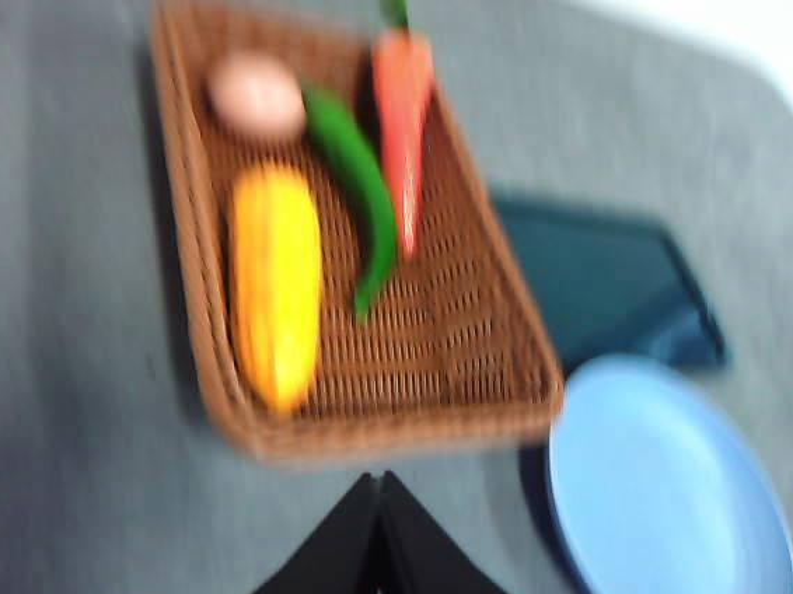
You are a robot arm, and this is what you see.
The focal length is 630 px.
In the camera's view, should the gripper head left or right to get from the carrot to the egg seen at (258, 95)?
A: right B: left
B: left
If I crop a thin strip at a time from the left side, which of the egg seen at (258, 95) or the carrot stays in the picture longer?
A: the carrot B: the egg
A: the carrot
